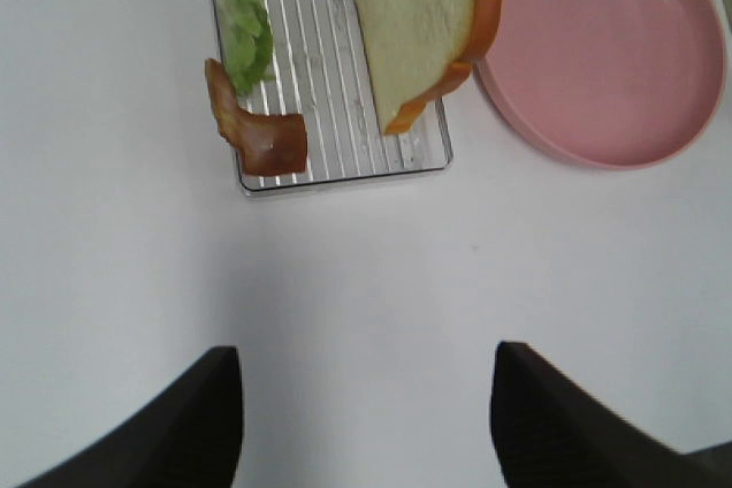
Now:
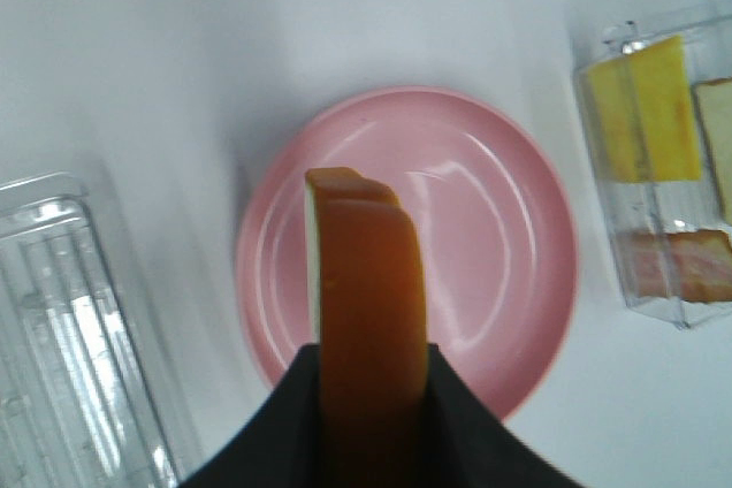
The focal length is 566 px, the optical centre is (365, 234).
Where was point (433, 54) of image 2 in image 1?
out of view
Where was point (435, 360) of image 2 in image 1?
on the gripper
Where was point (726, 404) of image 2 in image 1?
out of view
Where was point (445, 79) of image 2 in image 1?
out of view
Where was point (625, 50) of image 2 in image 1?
out of view
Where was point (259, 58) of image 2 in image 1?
out of view
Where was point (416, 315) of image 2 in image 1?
moved
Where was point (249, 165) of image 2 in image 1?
out of view
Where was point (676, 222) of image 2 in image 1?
out of view
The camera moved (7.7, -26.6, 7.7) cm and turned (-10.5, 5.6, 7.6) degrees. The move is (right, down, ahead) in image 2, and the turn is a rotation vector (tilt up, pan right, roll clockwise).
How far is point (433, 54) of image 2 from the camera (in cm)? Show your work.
In image 1: out of view, so can't triangulate
Estimated depth ≈ 35.5 cm
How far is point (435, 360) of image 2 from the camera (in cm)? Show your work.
In image 1: it moves with the camera, so can't triangulate
Estimated depth ≈ 10.7 cm
